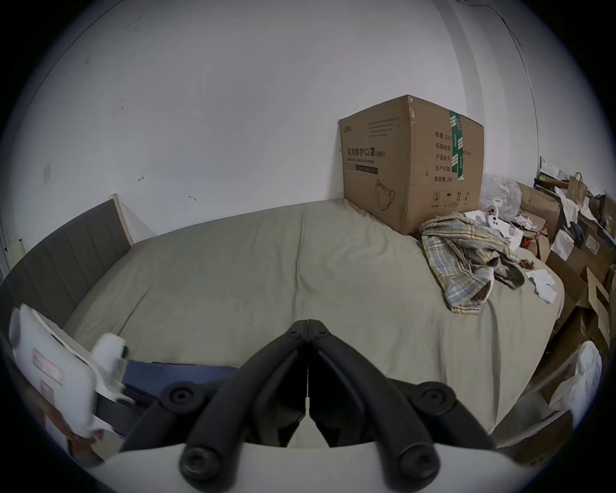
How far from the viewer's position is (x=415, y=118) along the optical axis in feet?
1.38

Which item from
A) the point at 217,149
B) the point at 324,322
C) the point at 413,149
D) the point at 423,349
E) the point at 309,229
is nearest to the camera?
the point at 423,349

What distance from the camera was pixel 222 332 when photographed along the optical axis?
31.0 cm

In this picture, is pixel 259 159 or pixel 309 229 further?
pixel 259 159

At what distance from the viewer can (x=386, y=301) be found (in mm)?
348

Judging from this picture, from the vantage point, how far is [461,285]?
309 millimetres

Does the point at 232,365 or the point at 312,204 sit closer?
the point at 232,365

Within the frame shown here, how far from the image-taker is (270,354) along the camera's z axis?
7.3 centimetres

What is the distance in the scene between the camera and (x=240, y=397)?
45 millimetres

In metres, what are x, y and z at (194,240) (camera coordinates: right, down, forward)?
(-0.532, -0.030, 0.748)

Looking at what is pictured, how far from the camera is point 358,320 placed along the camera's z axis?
12.49 inches

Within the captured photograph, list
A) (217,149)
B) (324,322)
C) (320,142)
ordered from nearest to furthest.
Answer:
1. (324,322)
2. (217,149)
3. (320,142)

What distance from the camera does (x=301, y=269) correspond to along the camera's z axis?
0.48 meters

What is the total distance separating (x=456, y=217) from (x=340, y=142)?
2.638 ft

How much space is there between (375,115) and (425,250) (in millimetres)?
556

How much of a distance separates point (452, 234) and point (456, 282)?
0.552 feet

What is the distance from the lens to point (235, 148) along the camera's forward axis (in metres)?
0.86

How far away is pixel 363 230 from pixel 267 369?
64.5cm

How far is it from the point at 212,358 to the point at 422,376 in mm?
348

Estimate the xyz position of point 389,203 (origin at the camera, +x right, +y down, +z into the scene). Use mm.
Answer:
(325, -171, 666)

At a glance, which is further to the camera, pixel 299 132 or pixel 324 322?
pixel 299 132

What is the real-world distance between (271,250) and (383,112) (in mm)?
662

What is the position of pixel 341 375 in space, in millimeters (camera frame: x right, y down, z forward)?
(14, 52, 61)
